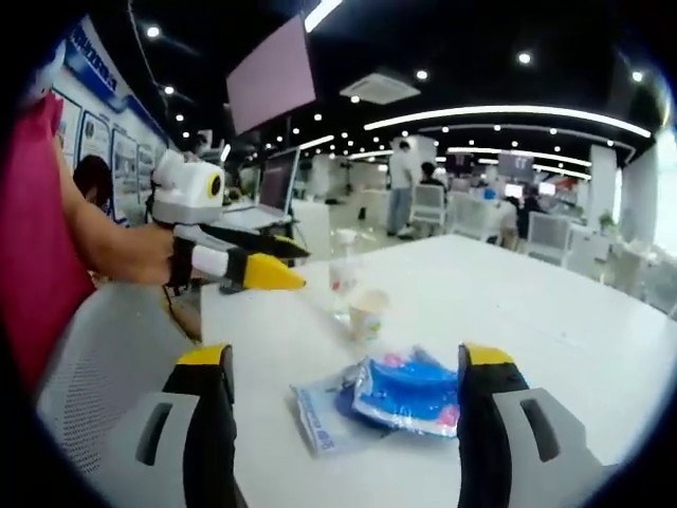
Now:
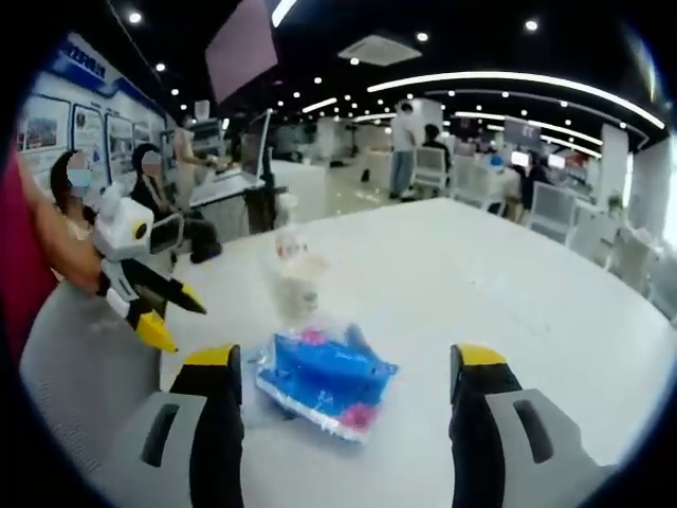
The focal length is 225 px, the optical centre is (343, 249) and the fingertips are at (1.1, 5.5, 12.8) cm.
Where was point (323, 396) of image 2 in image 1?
[419, 406]
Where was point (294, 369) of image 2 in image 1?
[388, 390]
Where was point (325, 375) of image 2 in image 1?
[415, 388]
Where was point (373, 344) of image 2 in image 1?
[440, 360]
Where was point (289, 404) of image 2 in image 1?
[390, 420]
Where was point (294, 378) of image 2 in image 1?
[389, 397]
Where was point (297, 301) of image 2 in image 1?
[361, 331]
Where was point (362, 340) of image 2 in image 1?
[429, 358]
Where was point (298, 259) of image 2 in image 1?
[358, 293]
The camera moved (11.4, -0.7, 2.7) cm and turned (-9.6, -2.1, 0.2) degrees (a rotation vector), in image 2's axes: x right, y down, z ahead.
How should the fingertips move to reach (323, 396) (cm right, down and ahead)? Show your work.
Match in image 1: (419, 406)
Lens distortion: too large to triangulate
Estimated depth ≈ 19.0 cm
Right of the camera ≈ -2.0 cm
Down from the camera ≈ 14.7 cm
Offset = (right, down, depth) - fingertips = (-2.0, 14.7, 19.0) - (1.1, 5.5, 12.8) = (-3.1, 9.2, 6.2) cm
Between the fingers? no
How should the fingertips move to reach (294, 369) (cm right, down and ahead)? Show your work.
Match in image 1: (388, 390)
Lens distortion: too large to triangulate
Estimated depth ≈ 21.0 cm
Right of the camera ≈ -5.1 cm
Down from the camera ≈ 12.7 cm
Offset = (right, down, depth) - fingertips = (-5.1, 12.7, 21.0) - (1.1, 5.5, 12.8) = (-6.2, 7.2, 8.2) cm
Between the fingers? no
